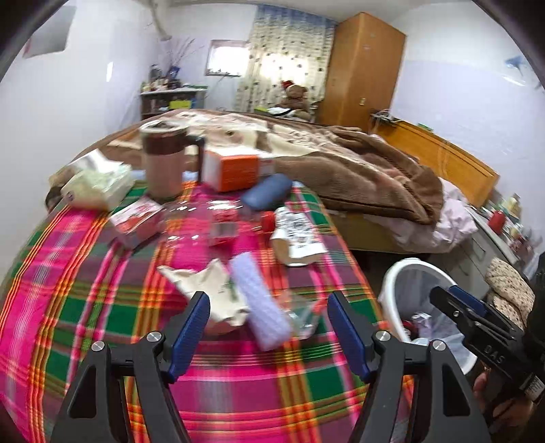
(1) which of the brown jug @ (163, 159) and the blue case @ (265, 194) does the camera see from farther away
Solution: the blue case
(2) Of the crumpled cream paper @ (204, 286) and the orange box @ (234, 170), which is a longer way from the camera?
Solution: the orange box
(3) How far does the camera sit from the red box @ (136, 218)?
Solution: 24.6 cm
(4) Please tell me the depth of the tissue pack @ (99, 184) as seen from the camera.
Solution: 26.1 cm
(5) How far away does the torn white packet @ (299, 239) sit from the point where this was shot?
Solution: 29.8 cm
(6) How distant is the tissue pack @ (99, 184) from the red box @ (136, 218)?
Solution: 12.6 cm
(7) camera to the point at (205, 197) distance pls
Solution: 36.7 cm
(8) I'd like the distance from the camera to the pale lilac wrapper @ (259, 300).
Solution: 19.3 cm
